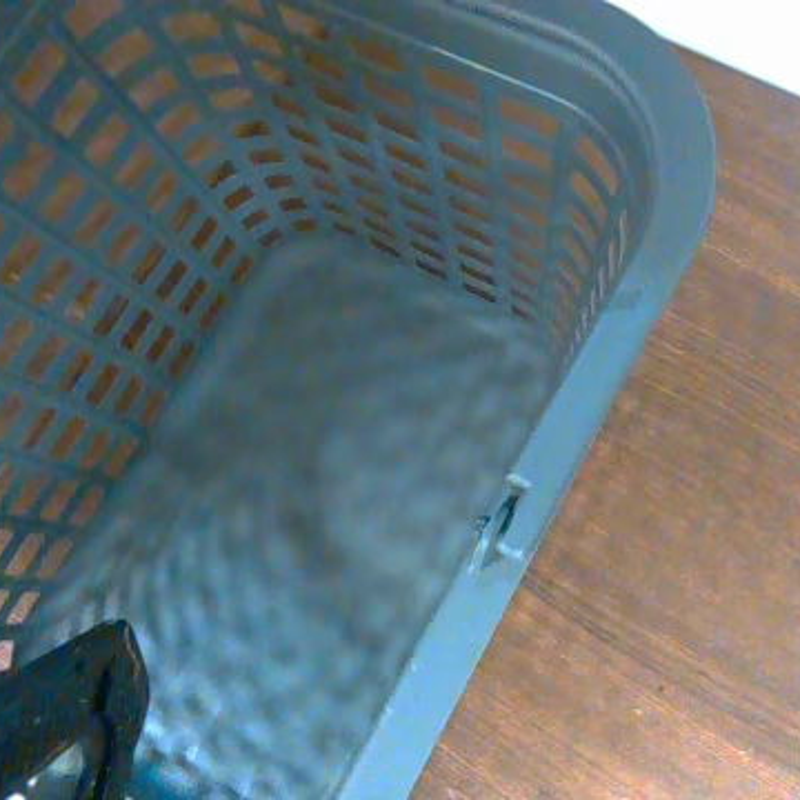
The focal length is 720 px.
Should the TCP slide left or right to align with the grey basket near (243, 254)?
Left
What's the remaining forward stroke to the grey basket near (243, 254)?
15.9 in
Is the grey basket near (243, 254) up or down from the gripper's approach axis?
Down
